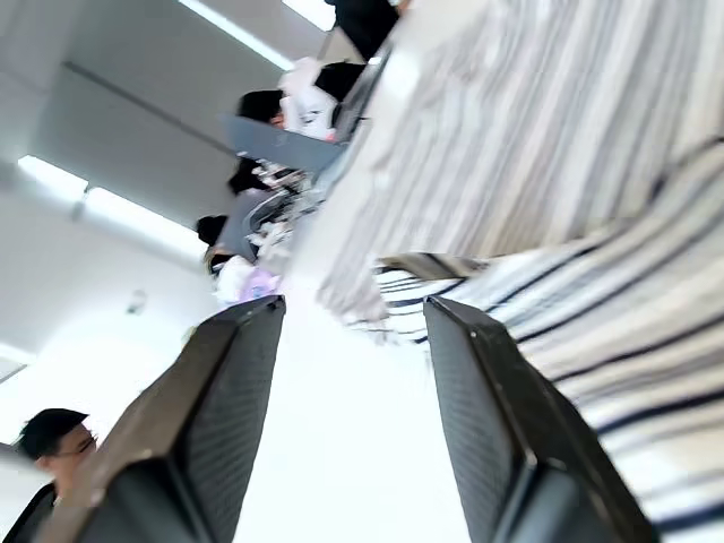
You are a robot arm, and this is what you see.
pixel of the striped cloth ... (587, 204)
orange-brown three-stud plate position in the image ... no orange-brown three-stud plate visible
